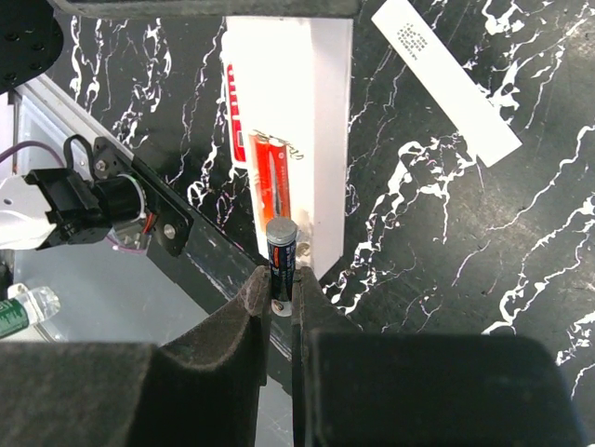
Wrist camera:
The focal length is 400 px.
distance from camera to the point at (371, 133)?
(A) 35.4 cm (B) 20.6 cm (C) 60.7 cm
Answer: (A)
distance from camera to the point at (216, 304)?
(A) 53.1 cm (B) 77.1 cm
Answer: (A)
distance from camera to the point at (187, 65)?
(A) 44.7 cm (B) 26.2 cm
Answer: (A)
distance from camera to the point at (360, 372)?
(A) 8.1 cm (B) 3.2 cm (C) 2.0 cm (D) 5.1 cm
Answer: (B)
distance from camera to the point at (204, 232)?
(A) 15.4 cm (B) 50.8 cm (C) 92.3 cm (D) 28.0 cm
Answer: (B)
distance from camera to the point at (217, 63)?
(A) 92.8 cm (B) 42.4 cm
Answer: (B)
